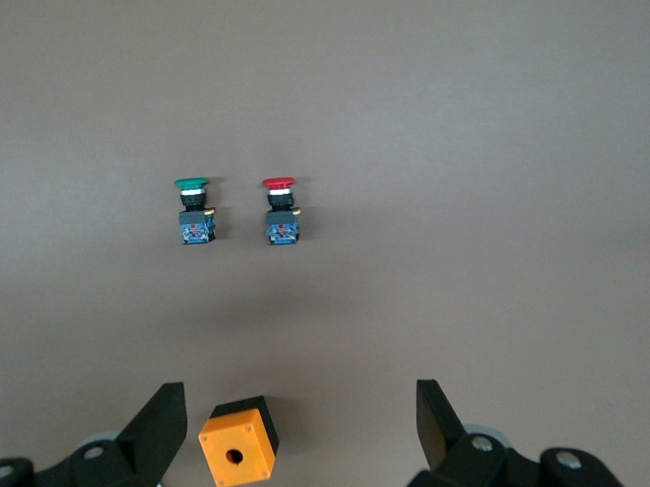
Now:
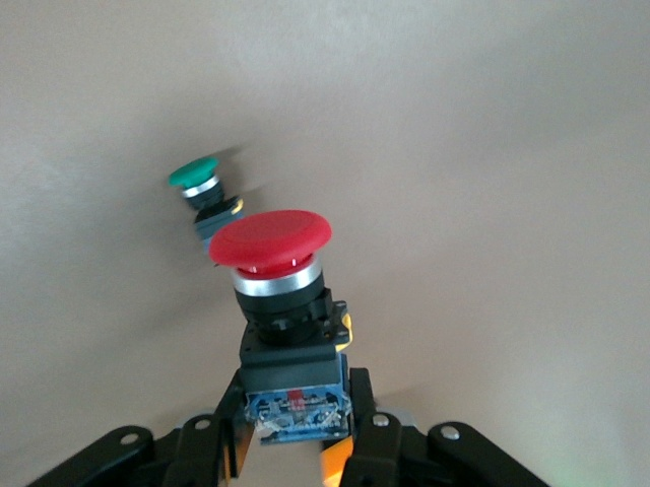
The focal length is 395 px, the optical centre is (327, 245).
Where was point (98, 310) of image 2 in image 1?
[101, 253]
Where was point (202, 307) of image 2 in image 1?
[167, 275]
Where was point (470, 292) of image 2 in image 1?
[355, 332]
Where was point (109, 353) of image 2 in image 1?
[95, 285]
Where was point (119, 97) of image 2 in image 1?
[167, 129]
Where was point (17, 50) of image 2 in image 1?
[126, 90]
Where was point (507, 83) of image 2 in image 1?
[403, 191]
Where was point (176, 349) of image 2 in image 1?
[138, 299]
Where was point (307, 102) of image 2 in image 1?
[273, 164]
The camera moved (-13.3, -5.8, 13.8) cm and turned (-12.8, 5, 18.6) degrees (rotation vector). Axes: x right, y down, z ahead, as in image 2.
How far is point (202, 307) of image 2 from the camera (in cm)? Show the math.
Match in image 1: (167, 275)
Lens distortion: small
Without the rotation = (167, 275) rotated by (12.8, -5, -18.6) degrees = (131, 244)
Parallax in x = 131 - 202 = -71 px
Pixels from centre = 131 - 327 = -196 px
Depth = (focal length * move right - pixels from centre * move ahead) / parallax = (395 * (-13.3) - (-196) * 13.8) / (-71) = (-5253.5 - (-2704.8)) / (-71) = -2548.7 / (-71) = 35.9 cm
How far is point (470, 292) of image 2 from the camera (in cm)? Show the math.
Match in image 1: (355, 332)
Lens distortion: small
Without the rotation = (355, 332) rotated by (12.8, -5, -18.6) degrees = (332, 236)
Parallax in x = 332 - 470 = -138 px
Pixels from centre = 332 - 327 = 5 px
Depth = (focal length * move right - pixels from centre * move ahead) / parallax = (395 * (-13.3) - 5 * 13.8) / (-138) = (-5253.5 - 69) / (-138) = -5322.5 / (-138) = 38.6 cm
